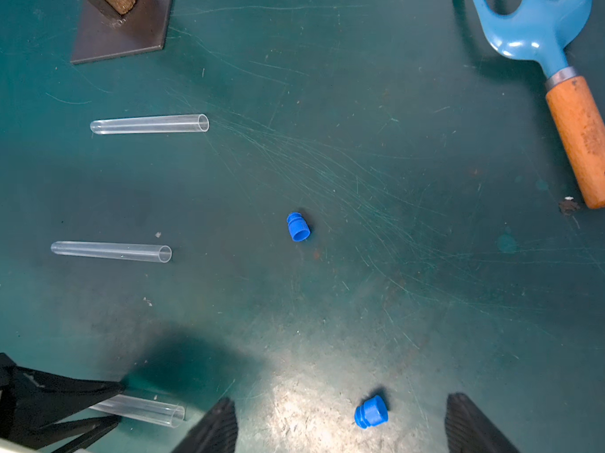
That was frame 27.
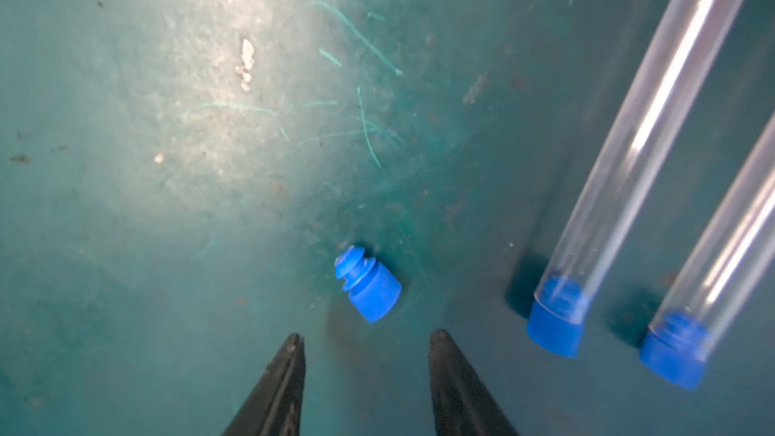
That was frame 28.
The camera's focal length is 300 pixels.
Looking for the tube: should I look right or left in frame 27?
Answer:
left
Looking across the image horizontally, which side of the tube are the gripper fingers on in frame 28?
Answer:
left
